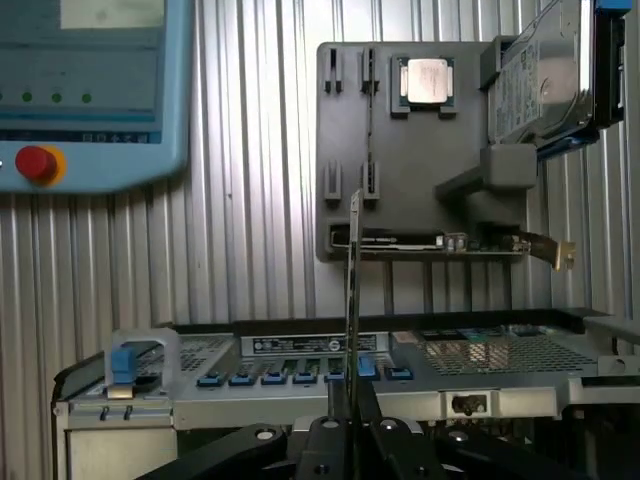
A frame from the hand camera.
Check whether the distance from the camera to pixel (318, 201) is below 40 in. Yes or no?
Yes.
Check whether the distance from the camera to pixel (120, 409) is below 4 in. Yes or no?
No.
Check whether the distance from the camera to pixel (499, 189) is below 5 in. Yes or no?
No.
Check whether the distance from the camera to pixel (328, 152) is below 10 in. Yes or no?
No.
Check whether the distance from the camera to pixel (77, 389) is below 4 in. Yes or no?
No.
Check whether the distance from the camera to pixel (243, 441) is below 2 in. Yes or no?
No.
